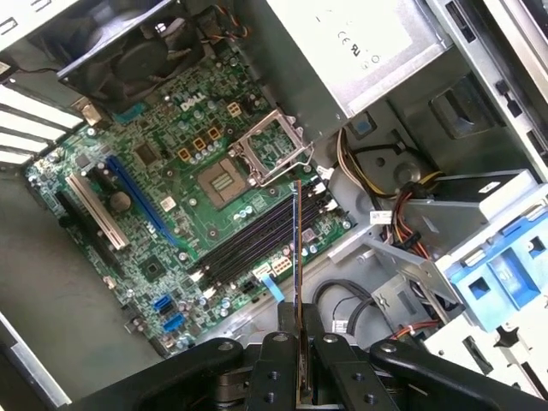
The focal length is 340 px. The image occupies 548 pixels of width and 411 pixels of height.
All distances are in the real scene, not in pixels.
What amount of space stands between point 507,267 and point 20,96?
0.355 m

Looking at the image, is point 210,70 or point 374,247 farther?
point 210,70

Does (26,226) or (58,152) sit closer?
(26,226)

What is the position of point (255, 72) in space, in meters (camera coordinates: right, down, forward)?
(-0.020, -0.140, 0.345)

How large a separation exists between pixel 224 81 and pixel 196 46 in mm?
73

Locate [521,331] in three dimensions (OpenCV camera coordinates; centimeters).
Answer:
(16.2, 8.0, 21.9)

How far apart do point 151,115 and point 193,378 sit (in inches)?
11.91

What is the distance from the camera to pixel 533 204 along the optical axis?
0.690 ft

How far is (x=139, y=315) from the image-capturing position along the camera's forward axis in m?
0.346

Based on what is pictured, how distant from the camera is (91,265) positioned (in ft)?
1.137

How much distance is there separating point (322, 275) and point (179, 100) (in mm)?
238

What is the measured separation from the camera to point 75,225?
1.118 feet

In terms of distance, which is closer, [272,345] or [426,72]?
[272,345]

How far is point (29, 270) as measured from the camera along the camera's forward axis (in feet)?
0.890

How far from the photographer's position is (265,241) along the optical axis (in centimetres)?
34.7

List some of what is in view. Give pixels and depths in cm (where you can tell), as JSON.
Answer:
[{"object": "green motherboard", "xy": [154, 197], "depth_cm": 34.5}, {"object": "ram", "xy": [296, 257]}]

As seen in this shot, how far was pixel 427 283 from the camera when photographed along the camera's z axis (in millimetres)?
253

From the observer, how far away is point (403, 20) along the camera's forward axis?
0.684 ft
